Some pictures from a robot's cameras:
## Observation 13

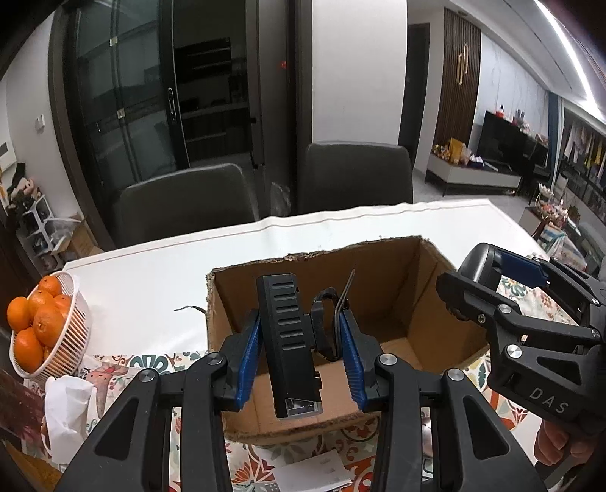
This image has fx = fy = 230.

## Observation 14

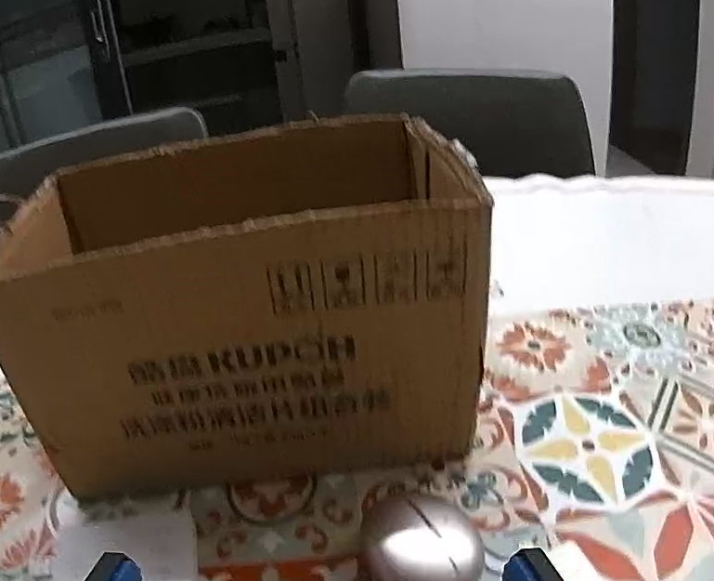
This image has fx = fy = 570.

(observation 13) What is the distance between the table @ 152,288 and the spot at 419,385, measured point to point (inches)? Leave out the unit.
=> 17.5
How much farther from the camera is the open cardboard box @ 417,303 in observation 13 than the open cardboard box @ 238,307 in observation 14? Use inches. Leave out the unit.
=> 1.4
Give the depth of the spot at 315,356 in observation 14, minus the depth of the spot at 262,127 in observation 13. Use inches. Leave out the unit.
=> -40.8
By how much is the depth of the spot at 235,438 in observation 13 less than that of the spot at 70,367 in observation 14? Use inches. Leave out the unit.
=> 5.2
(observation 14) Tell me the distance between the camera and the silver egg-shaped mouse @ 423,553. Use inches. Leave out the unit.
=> 8.6
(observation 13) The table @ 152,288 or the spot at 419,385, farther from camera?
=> table @ 152,288
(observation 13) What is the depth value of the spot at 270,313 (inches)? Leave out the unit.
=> 3.9
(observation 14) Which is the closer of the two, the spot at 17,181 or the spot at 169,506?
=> spot at 169,506
